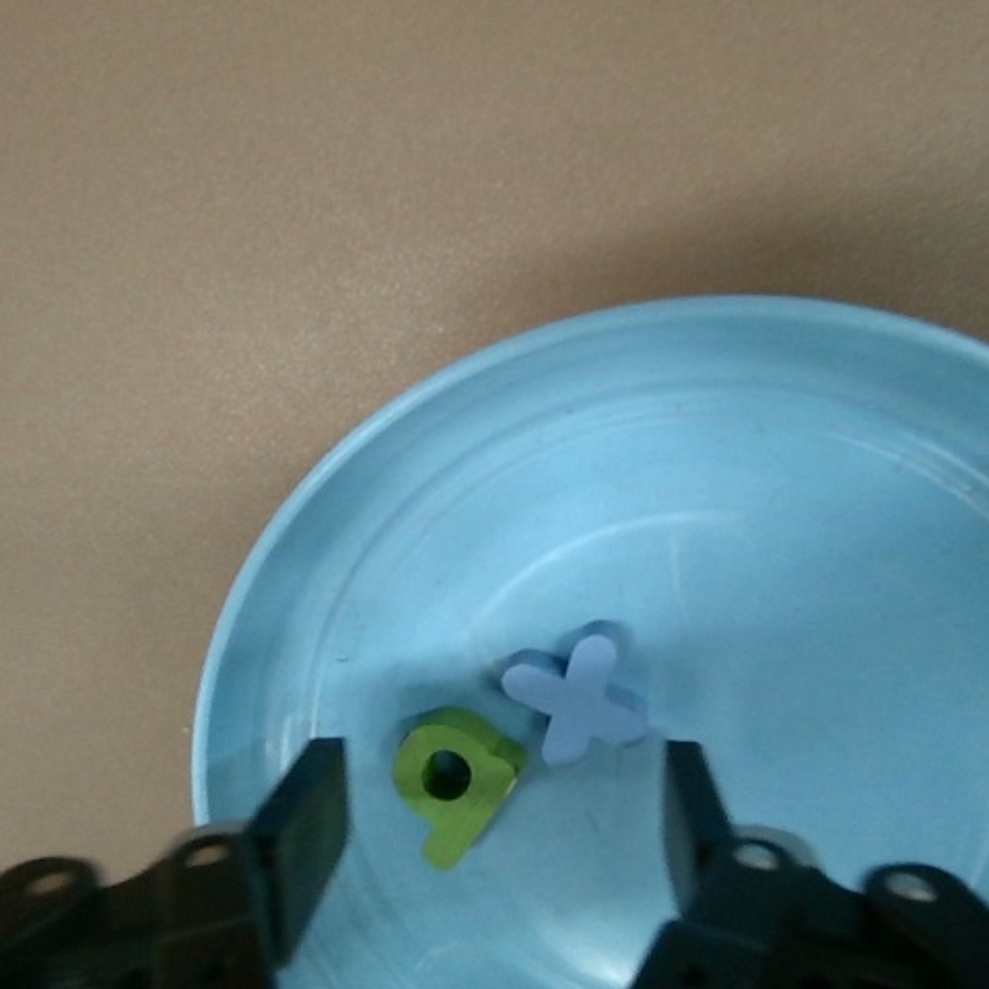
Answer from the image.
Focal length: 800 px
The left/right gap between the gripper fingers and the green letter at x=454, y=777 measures 11 millimetres left.
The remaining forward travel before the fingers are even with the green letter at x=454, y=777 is 6 millimetres.
